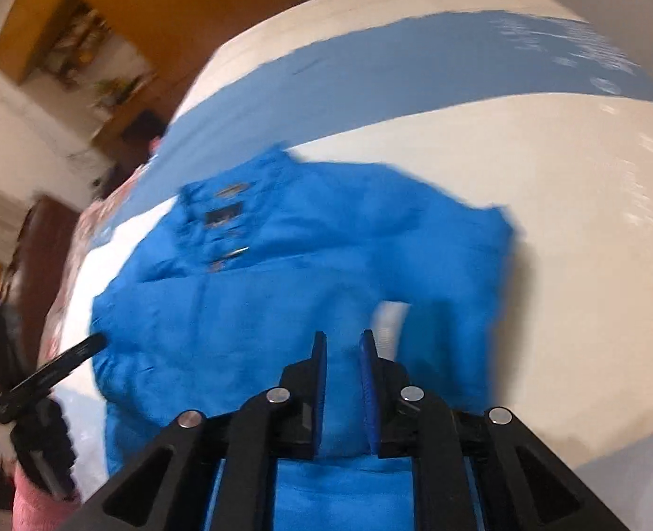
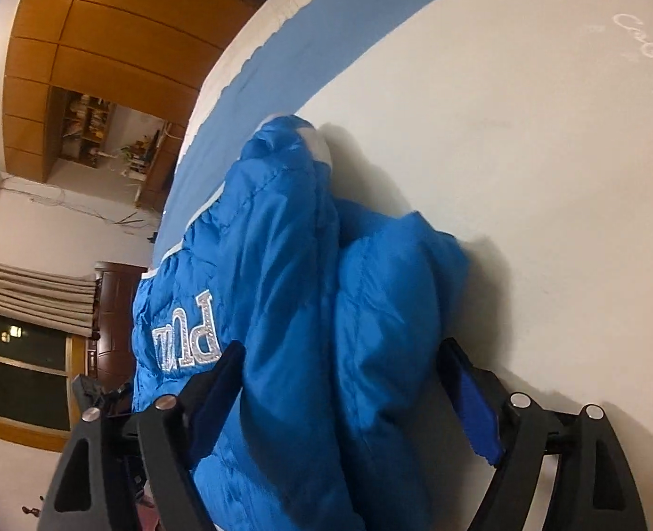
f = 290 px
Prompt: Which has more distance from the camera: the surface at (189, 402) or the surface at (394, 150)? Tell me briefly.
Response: It's the surface at (394, 150).

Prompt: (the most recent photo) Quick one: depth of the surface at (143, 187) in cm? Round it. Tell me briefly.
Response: About 227 cm from the camera.

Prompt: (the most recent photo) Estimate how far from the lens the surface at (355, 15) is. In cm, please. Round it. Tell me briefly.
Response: Looks like 20 cm.

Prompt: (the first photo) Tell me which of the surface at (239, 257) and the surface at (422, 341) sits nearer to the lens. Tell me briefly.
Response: The surface at (422, 341) is nearer the lens.

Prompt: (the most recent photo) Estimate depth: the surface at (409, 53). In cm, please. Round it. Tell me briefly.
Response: The surface at (409, 53) sits about 15 cm away.

